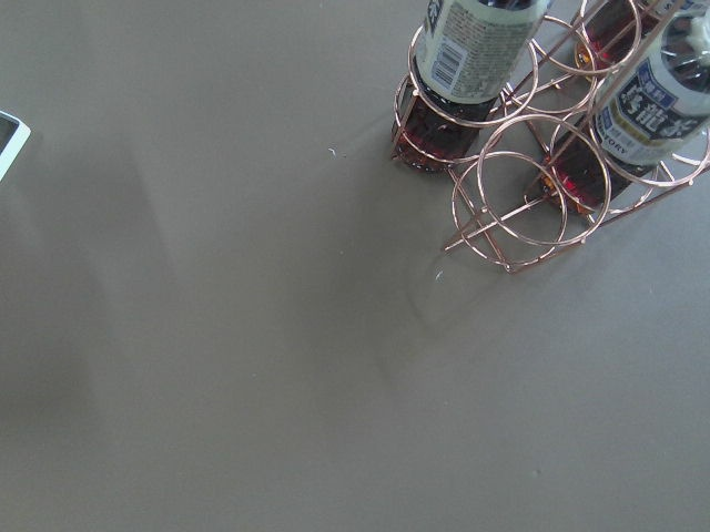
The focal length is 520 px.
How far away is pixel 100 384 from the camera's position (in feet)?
1.262

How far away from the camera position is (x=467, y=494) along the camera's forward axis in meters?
0.394

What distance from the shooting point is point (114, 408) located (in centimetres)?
38.2

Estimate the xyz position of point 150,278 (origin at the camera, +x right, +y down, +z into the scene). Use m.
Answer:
(-0.161, 0.008, 0.405)

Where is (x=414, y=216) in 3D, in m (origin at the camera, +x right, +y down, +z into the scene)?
(0.050, -0.045, 0.440)

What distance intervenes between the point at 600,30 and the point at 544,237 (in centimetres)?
18.0

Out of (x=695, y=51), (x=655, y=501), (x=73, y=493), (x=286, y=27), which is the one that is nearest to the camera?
(x=695, y=51)

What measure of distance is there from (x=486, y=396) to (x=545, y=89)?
11.24 inches

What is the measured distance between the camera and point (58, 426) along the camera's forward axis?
14.77 inches

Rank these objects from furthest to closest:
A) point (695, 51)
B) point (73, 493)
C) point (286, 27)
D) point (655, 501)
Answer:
point (286, 27) > point (655, 501) > point (73, 493) > point (695, 51)

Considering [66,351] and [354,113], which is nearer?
[66,351]

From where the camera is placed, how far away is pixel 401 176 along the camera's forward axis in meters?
0.447

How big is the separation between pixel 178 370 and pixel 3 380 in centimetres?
12.5

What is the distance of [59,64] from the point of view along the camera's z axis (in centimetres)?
43.7

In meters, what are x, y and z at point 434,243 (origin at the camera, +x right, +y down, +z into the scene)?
(0.067, -0.022, 0.436)

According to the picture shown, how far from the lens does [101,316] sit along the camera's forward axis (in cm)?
39.5

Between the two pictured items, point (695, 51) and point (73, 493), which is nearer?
point (695, 51)

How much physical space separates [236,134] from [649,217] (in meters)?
0.372

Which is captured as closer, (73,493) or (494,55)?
(494,55)

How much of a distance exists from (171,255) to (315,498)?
0.217 m

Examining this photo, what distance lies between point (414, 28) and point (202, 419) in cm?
39.0

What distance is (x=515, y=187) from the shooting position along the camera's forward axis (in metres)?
0.455

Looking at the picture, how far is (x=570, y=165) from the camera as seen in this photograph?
393 mm
